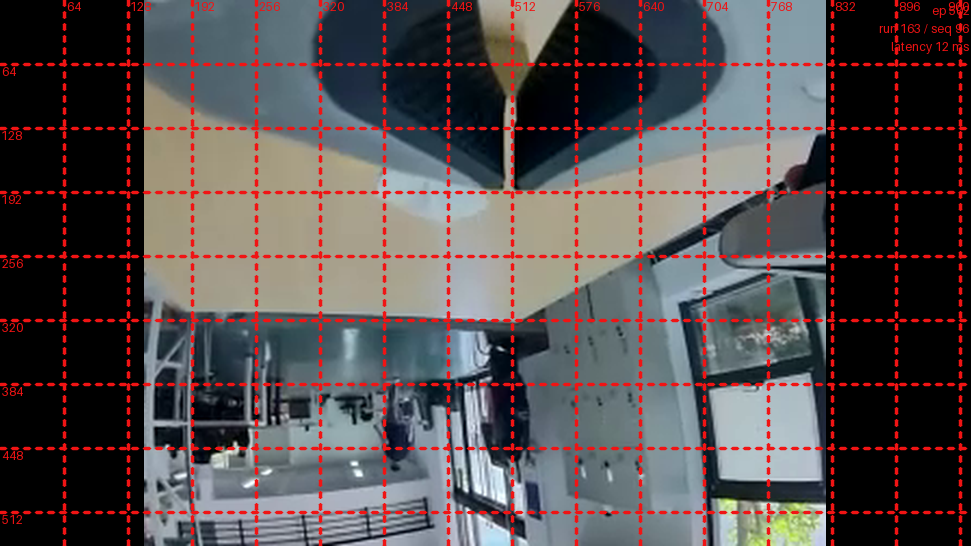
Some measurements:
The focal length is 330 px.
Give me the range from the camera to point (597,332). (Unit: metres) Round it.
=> I'd estimate 2.2 m.
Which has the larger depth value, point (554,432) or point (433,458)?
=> That's point (433,458).
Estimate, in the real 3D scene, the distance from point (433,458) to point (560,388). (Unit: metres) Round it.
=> Best guess: 3.0 m.
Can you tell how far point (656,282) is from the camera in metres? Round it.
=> About 2.3 m.
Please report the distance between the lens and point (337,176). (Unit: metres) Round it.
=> Maybe 0.4 m.
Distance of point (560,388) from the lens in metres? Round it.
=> It's about 2.5 m away.
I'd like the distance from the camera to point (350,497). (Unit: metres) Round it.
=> I'd say 3.7 m.
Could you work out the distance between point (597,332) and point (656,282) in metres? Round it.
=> Straight line: 0.6 m.
